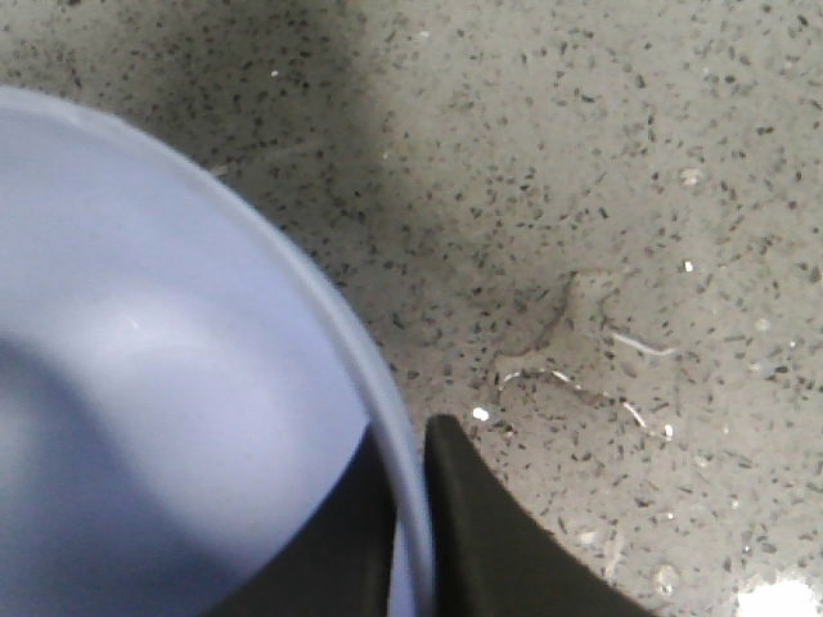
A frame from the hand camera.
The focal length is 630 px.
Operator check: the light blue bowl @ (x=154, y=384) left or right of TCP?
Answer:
left
